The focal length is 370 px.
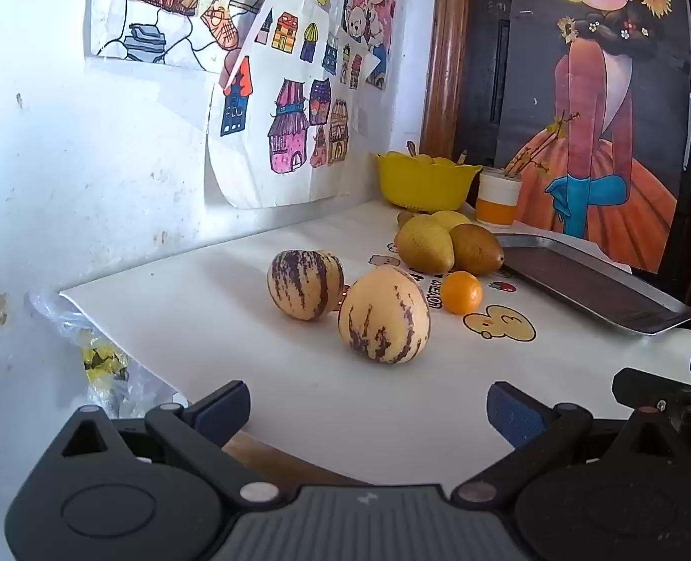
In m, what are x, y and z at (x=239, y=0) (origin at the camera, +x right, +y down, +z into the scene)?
(-0.101, -0.258, 0.259)

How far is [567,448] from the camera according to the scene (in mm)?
67

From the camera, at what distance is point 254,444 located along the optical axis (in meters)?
0.14

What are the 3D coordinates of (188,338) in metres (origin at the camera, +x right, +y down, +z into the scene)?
(-0.085, 0.030, 0.186)

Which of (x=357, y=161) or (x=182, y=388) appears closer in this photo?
(x=182, y=388)

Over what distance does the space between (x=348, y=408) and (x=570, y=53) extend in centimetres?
107.9

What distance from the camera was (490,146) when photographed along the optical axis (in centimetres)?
91.3

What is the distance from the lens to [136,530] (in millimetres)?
43

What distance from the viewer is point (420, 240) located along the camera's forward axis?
1.133ft

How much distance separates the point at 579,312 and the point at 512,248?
21.3cm

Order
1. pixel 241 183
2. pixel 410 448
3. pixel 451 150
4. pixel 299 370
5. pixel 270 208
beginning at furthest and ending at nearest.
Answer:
1. pixel 451 150
2. pixel 270 208
3. pixel 241 183
4. pixel 299 370
5. pixel 410 448

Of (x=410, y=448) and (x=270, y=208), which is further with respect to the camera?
(x=270, y=208)

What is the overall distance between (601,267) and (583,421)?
0.47m

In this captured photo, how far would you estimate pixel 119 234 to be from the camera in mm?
232

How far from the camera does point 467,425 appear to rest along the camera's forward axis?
163 millimetres

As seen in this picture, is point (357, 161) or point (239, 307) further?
point (357, 161)

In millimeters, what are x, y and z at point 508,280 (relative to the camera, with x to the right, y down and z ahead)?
(174, -1, 371)

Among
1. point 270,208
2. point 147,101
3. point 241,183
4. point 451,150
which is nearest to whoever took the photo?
point 147,101

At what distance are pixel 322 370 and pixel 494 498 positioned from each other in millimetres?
147

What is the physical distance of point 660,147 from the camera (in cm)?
71.9

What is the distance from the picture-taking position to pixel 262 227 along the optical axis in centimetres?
40.7

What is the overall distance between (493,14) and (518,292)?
90.3 cm

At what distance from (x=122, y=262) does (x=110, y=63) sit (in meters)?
0.14
